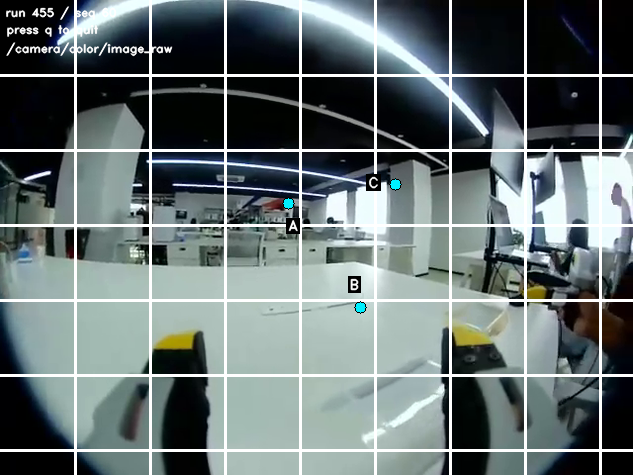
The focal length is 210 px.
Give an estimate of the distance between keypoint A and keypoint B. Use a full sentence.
distance from keypoint A to keypoint B is roughly 517.2 centimetres
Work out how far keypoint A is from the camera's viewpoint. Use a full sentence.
The camera's distance to keypoint A comes out to 551.4 centimetres.
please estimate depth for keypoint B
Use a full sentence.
Measured from the camera, keypoint B is 55.3 centimetres away.
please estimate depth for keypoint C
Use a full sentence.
The distance from the camera to keypoint C is 470.0 centimetres.
